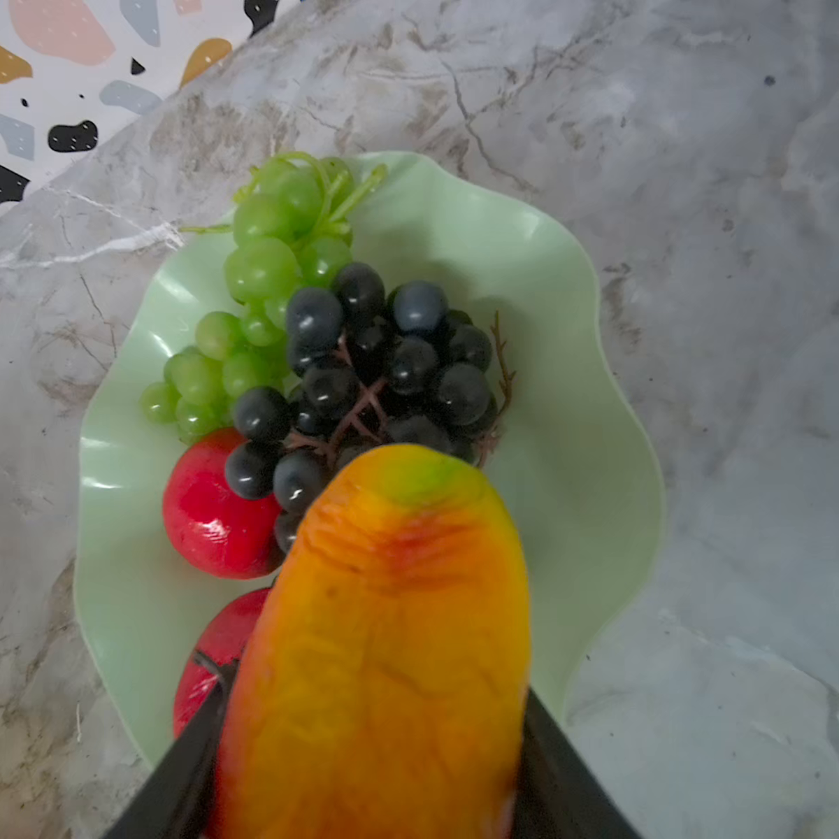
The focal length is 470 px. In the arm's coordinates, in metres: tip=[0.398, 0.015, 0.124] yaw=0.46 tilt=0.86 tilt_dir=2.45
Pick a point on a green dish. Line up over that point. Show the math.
Green dish: pixel (578, 435)
Going straight down, the gripper lands at: (370, 685)
Offset right in the picture ≈ 0.043 m
Offset up in the picture ≈ 0.057 m
Picture right, in the arm's axes = (cos(yaw), sin(yaw)) = (cos(0.46), sin(0.46)) = (0.896, 0.444)
Picture up, in the arm's axes = (-sin(yaw), cos(yaw)) = (-0.444, 0.896)
Move = offset right × picture right + offset up × picture up = 0.043 × (0.896, 0.444) + 0.057 × (-0.444, 0.896) = (0.013, 0.070) m
New position = tip + move = (0.398, 0.015) + (0.013, 0.070) = (0.411, 0.085) m
Length of the move = √(0.013² + 0.070²) = 0.071 m
Lined up already (within 0.02 m)? 0.071 ≥ 0.02, so no
